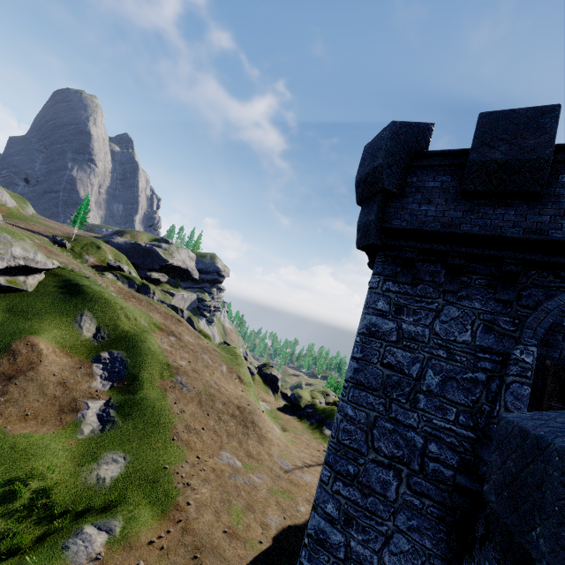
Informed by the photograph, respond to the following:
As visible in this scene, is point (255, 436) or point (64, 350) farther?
point (64, 350)

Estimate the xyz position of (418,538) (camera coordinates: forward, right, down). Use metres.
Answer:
(5.75, 2.76, 5.20)

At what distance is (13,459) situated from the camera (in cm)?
1593

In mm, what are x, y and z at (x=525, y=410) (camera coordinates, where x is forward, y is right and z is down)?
(5348, 4604, 2415)

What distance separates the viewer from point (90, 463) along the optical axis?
1772 cm

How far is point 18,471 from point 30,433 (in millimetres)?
3384

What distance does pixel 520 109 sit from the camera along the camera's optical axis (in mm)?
5867

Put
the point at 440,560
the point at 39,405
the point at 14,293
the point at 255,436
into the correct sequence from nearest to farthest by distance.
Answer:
1. the point at 440,560
2. the point at 39,405
3. the point at 255,436
4. the point at 14,293

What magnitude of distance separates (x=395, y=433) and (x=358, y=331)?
2431mm

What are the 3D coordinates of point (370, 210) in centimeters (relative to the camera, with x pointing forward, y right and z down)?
(747, 232, -190)

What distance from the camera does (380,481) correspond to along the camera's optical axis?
20.6 ft

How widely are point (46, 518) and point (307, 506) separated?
576 inches

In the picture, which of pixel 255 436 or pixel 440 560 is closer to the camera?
pixel 440 560

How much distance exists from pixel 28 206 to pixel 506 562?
106 metres

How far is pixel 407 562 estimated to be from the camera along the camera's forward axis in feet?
18.8

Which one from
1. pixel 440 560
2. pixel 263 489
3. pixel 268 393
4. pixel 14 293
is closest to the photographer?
pixel 440 560

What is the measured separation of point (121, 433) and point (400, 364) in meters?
22.1

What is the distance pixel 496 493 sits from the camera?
3779 mm

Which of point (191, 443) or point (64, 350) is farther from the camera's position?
point (64, 350)

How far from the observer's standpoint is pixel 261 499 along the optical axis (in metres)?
18.2

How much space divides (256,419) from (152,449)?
1032 centimetres

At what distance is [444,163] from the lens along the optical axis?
676 centimetres

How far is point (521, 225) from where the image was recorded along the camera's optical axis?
19.0ft
